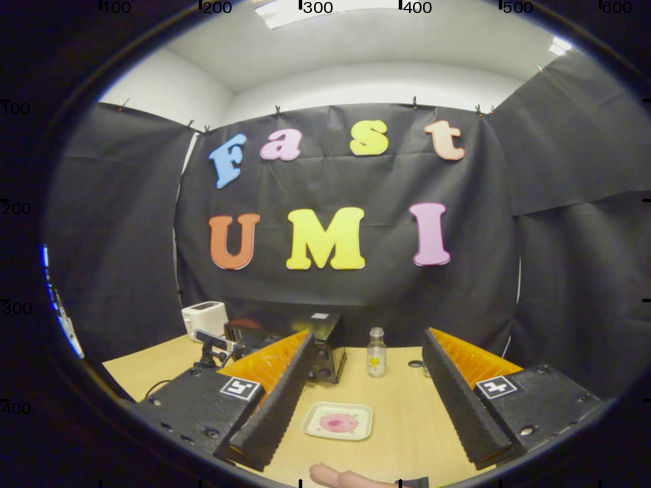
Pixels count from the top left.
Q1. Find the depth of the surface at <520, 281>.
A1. 27.2 inches

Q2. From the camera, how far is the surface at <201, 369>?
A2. 3.0 inches

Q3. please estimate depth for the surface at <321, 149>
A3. 41.2 inches

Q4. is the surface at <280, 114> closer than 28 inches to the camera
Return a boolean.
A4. False

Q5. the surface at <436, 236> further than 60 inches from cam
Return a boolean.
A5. False

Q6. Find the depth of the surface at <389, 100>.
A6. 40.3 inches

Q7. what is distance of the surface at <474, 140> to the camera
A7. 32.9 inches

